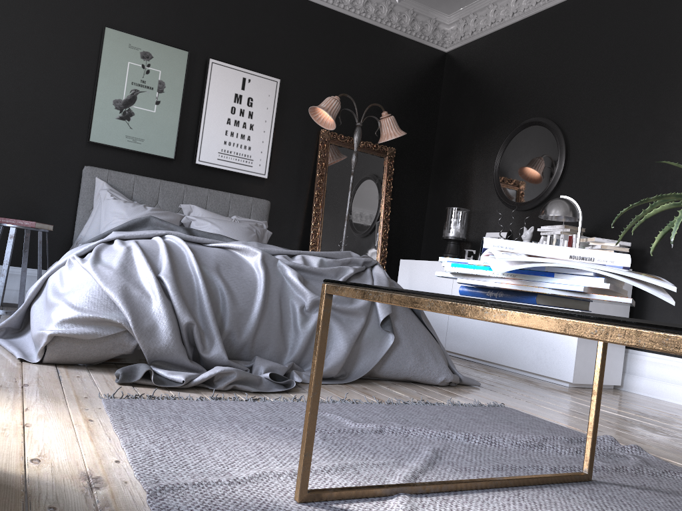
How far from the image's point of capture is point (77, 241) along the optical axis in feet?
16.5

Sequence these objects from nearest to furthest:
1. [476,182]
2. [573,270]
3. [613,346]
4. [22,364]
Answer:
[573,270]
[22,364]
[613,346]
[476,182]

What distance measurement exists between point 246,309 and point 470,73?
4.83m

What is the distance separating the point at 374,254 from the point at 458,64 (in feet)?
8.20

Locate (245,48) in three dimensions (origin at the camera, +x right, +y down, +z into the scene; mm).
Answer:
(-978, -2244, 6043)

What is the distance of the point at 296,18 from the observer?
6.30 meters

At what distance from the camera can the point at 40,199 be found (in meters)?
5.21

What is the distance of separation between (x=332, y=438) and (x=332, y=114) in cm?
413

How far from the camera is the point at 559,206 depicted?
182 inches

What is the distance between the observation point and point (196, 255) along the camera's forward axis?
10.6ft

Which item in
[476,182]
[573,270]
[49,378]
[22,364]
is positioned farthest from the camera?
[476,182]

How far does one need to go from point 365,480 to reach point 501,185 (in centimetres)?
490

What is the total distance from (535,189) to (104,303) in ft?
13.9

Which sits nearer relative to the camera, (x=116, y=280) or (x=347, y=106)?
(x=116, y=280)

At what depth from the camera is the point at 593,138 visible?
17.1 ft

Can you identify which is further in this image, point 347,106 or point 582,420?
point 347,106

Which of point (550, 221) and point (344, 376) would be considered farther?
point (550, 221)

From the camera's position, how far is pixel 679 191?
14.6 ft

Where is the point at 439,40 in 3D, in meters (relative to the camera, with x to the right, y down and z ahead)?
(1.19, -2.75, 7.14)

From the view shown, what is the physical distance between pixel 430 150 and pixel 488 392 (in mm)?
4206

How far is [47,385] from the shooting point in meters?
2.37

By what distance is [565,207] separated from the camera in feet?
15.1

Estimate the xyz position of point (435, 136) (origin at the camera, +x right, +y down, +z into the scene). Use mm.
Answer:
(1164, -1603, 7242)
